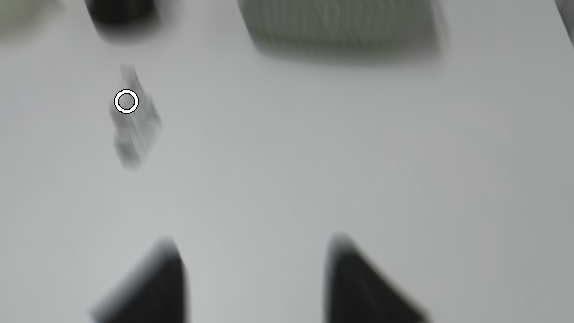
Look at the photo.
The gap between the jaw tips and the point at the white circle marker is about 36.9 cm.
